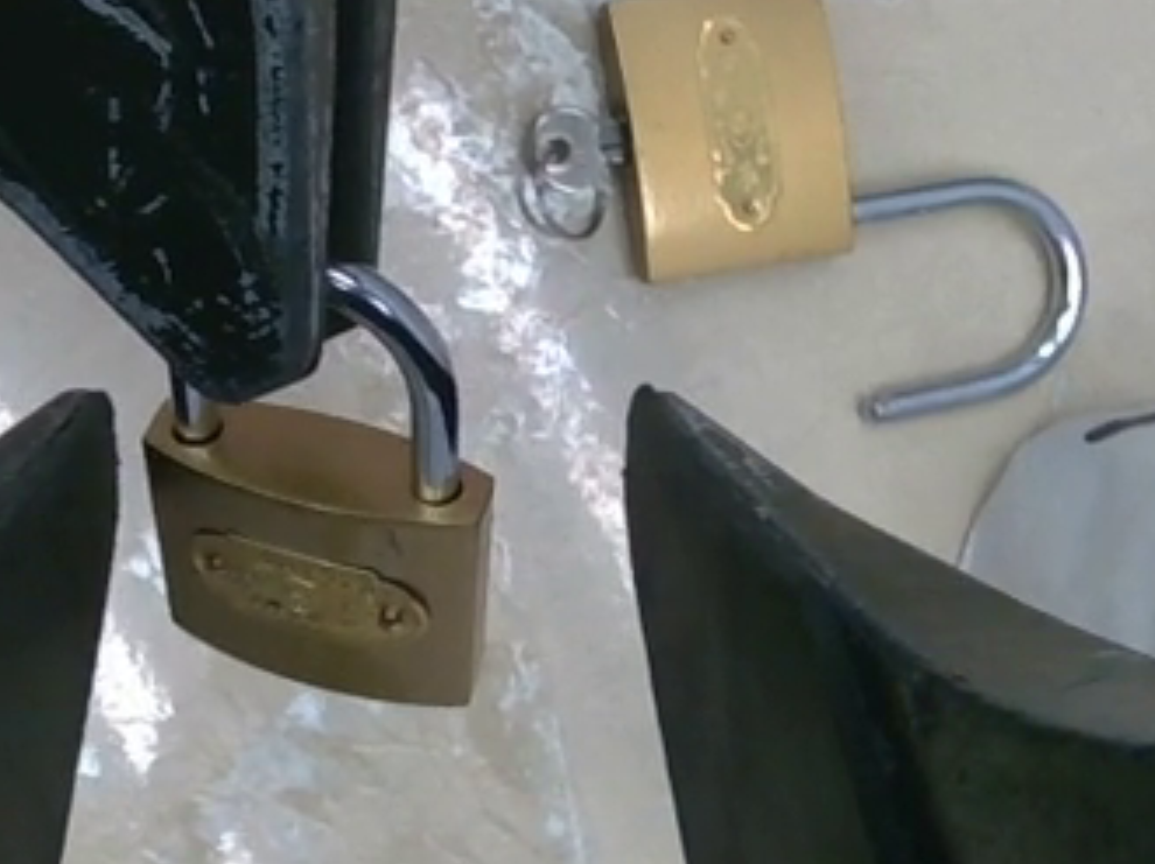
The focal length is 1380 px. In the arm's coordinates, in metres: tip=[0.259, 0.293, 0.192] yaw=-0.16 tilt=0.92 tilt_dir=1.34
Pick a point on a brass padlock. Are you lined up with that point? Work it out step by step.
Brass padlock: pixel (327, 547)
Spot straight below the gripper: (368, 421)
Error right in the image: about -0.004 m
Error up in the image: about -0.012 m
Image right, in the arm's axes = (cos(yaw), sin(yaw)) = (cos(-0.16), sin(-0.16)) = (0.987, -0.159)
Image up, in the arm's axes = (-sin(yaw), cos(yaw)) = (0.159, 0.987)
Move = error right * image right + error up * image up = -0.004 * (0.987, -0.159) + (-0.012) * (0.159, 0.987) = (-0.006, -0.011) m
Target = tip + move = (0.259, 0.293) + (-0.006, -0.011) = (0.253, 0.282) m
Length of the move = sqrt((-0.006)^2 + (-0.011)^2) = 0.013 m
Lined up (within 0.02 m)? 0.013 < 0.02, so yes
